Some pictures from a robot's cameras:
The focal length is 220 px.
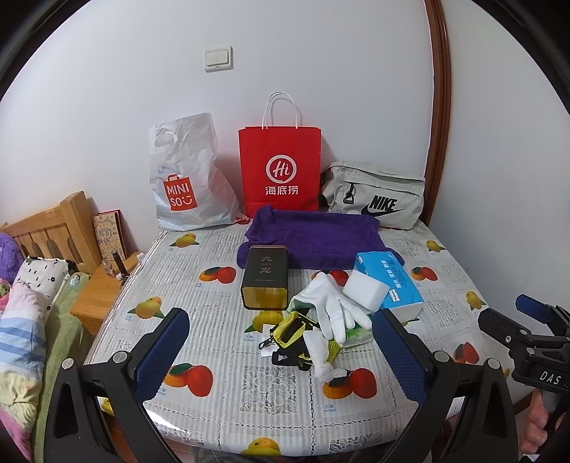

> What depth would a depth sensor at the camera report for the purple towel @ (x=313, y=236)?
Approximately 58.3 centimetres.
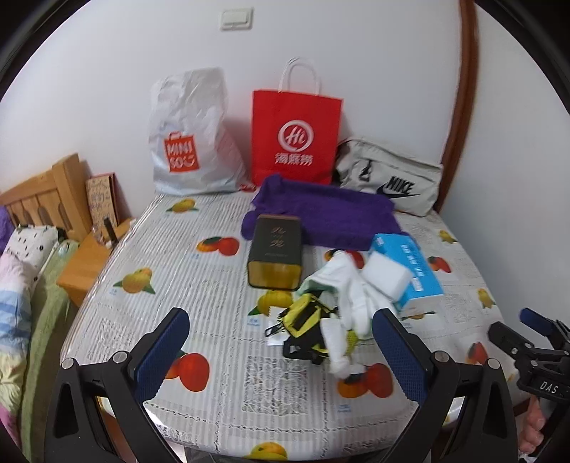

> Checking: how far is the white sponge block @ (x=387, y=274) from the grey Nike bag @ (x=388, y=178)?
Approximately 35.3 centimetres.
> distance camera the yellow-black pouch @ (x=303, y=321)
Approximately 28.0 centimetres.
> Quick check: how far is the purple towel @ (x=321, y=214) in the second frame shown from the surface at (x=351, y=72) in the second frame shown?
Approximately 46.1 centimetres.
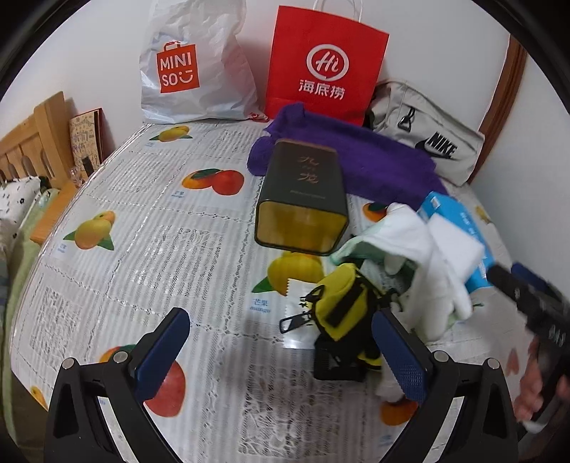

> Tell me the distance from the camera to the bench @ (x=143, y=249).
Approximately 19.3 centimetres.
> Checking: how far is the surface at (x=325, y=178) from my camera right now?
Approximately 19.9 centimetres.
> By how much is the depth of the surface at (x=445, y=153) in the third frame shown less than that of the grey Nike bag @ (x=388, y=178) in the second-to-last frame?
15.5 centimetres.
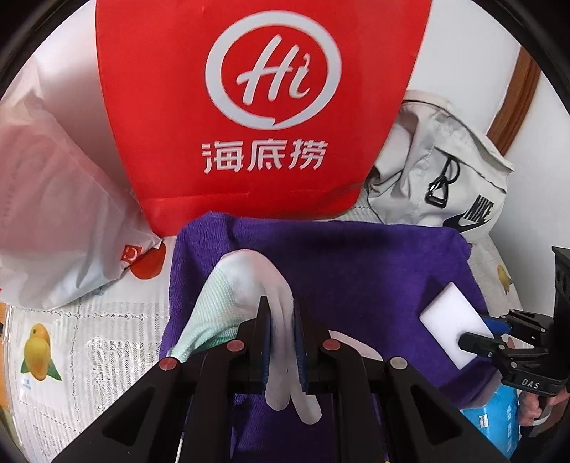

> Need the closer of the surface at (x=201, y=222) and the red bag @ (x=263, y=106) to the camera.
The red bag @ (x=263, y=106).
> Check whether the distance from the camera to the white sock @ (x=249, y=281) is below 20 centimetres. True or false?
True.
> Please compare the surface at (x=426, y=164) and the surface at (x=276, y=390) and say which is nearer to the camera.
The surface at (x=276, y=390).
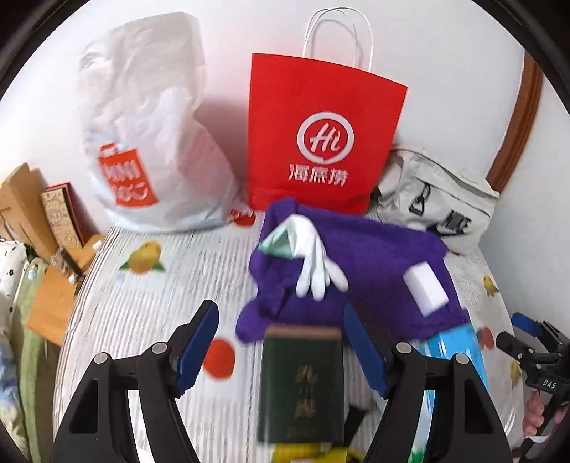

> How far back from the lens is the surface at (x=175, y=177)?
Approximately 23.4 centimetres.
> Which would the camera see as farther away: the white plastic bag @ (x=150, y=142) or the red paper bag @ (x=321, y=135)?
The red paper bag.
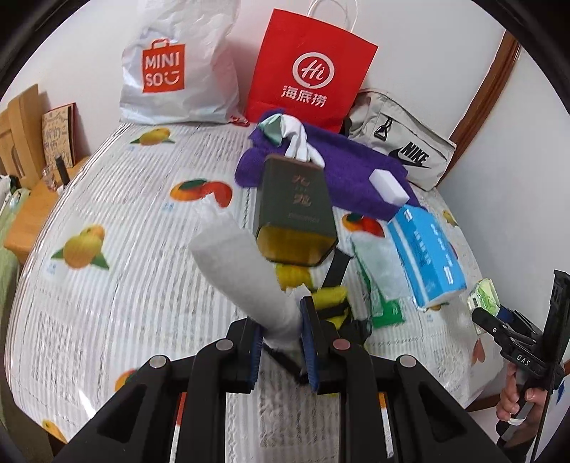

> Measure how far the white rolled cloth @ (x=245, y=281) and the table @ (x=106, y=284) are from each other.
Approximately 18.6 centimetres.
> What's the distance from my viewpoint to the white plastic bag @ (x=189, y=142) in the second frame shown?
Approximately 41.7 centimetres.
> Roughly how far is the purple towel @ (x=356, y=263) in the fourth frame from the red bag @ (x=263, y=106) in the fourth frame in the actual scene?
Approximately 16.9 centimetres.
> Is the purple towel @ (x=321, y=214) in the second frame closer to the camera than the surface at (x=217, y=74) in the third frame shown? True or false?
False.
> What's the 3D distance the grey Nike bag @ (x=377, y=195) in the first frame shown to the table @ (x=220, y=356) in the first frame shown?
Approximately 58.0 centimetres.
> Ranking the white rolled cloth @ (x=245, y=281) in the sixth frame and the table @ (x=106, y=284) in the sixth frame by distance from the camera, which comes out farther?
The table.
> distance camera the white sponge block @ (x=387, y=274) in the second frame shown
Approximately 30.6 centimetres.
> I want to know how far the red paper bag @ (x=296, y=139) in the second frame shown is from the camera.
Approximately 51.2 centimetres.
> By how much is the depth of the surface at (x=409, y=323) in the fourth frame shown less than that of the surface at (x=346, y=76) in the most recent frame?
15.1 centimetres.
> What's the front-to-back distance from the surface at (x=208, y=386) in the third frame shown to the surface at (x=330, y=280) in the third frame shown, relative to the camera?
Approximately 4.5 centimetres.
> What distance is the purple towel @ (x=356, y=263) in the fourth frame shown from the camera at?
Approximately 21.6 centimetres.
